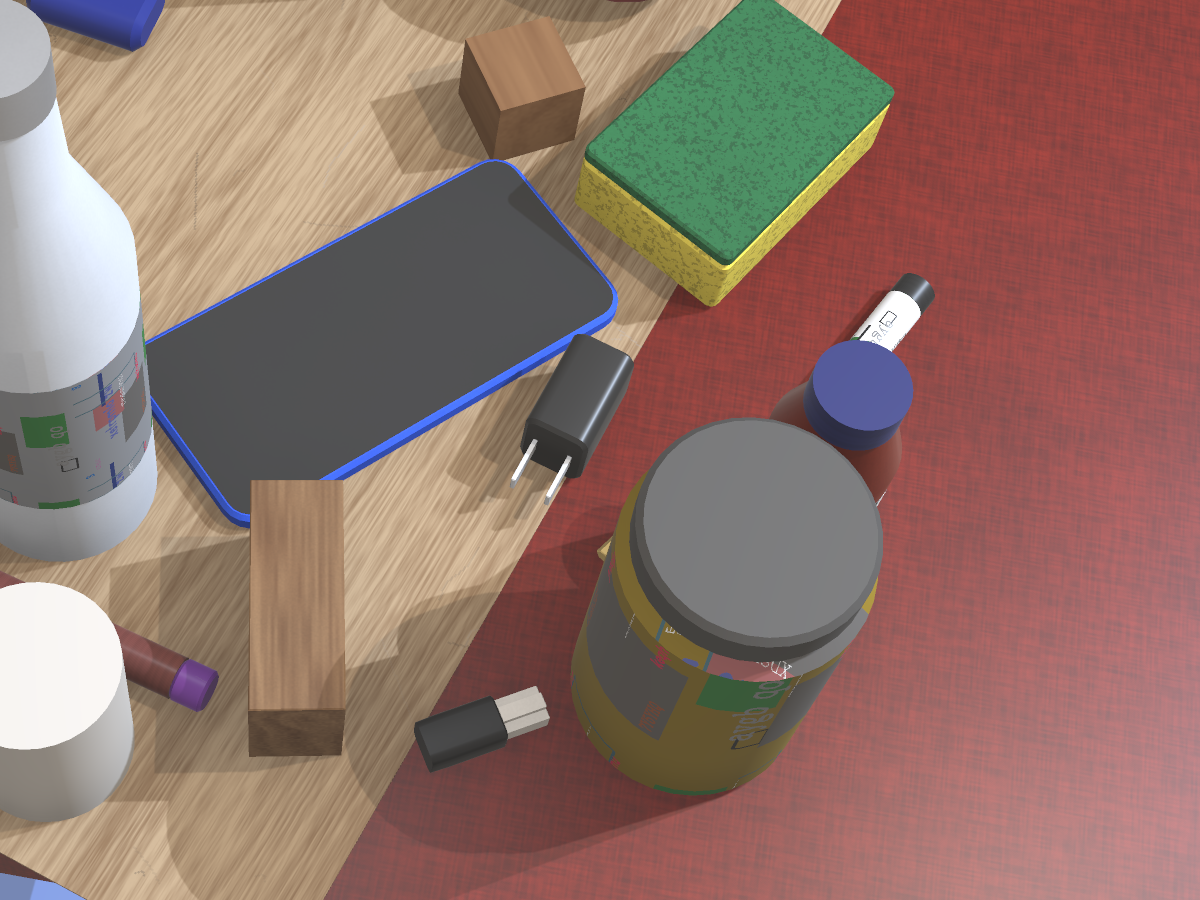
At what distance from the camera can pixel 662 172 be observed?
0.763 metres

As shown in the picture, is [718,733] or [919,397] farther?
[919,397]

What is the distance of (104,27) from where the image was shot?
2.575 feet

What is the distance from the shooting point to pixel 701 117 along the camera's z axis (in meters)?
0.776

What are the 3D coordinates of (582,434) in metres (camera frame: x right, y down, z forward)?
(-0.006, -0.005, 0.720)

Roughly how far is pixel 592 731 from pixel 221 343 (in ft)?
0.600

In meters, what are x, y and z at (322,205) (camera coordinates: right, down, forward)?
(-0.098, -0.087, 0.779)

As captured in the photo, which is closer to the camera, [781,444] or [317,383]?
[781,444]

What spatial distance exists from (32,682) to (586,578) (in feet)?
0.632

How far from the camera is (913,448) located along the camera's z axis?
2.521 ft

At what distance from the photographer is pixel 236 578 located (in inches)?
28.00

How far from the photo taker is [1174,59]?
2.834ft

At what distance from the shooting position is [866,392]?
2.099ft

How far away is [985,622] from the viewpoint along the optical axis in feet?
2.434

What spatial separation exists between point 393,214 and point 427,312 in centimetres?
4.1

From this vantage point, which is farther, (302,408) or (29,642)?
(302,408)

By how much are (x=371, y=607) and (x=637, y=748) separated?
0.339ft
